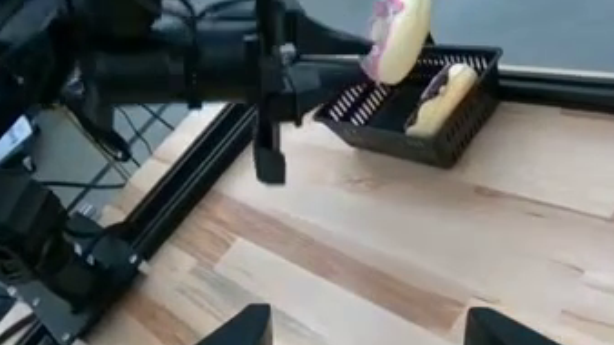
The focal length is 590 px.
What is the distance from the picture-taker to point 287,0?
424 mm

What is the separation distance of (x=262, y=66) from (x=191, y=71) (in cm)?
4.8

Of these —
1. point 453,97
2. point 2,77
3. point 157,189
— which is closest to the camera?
point 2,77

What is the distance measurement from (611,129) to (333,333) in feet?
0.889

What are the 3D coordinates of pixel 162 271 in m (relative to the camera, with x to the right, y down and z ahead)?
(-0.159, 0.110, 0.647)

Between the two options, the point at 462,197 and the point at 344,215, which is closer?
the point at 462,197

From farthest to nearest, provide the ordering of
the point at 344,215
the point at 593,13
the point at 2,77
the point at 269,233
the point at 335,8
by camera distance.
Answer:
the point at 335,8 → the point at 593,13 → the point at 269,233 → the point at 344,215 → the point at 2,77

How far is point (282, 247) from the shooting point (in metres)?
0.570

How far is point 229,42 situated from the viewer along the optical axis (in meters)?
0.415

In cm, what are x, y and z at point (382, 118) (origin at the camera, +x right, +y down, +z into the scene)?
(7.8, -5.4, 62.1)

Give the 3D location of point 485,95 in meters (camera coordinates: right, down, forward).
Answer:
(0.157, -0.067, 0.527)

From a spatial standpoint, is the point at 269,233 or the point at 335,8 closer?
the point at 269,233

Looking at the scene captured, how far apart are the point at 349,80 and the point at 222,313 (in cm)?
24.8

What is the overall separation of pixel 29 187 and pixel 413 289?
381 millimetres

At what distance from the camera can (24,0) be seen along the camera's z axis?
0.422 m

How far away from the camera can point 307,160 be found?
64.7 cm

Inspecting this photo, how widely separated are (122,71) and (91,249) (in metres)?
0.322

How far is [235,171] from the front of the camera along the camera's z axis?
70.9 centimetres

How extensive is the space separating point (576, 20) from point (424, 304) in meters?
1.875

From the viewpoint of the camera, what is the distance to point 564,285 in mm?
394

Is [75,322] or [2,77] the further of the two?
[75,322]

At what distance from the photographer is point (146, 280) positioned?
2.140ft

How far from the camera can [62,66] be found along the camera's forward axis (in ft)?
1.331
